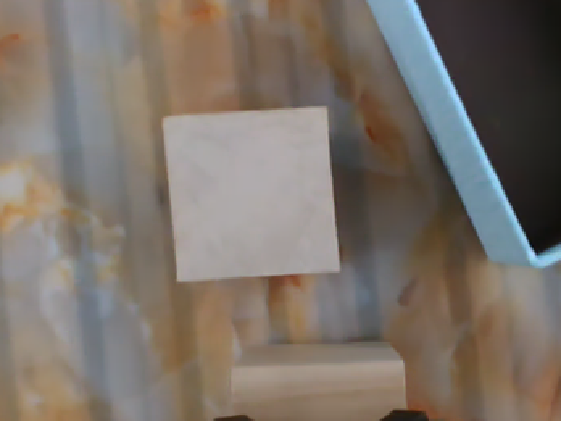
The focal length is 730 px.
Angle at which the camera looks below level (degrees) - 84 deg
